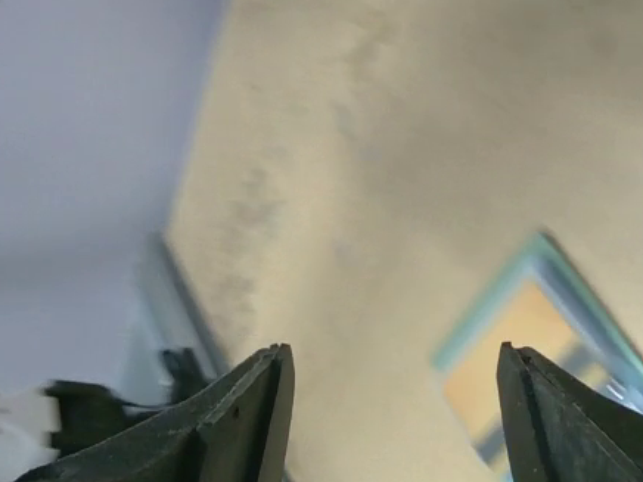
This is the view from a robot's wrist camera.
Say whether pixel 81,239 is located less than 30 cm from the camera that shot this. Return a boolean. False
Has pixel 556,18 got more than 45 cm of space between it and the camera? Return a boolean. False
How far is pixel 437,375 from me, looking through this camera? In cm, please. 36.0 cm.
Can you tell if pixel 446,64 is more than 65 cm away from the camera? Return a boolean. False
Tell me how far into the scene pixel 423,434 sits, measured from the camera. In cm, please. 36.9 cm.
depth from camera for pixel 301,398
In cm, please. 49.3 cm.
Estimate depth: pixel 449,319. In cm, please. 35.3 cm.
